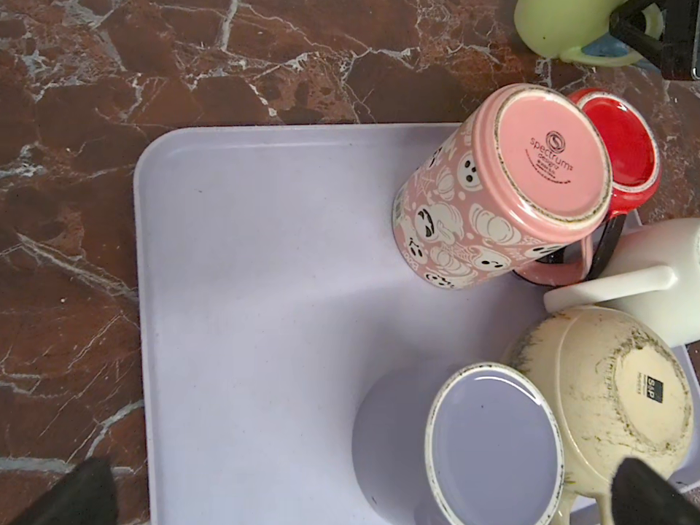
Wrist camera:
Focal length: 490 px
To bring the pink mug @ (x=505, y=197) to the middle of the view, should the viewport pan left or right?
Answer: right
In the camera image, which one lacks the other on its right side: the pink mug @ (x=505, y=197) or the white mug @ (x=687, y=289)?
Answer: the white mug
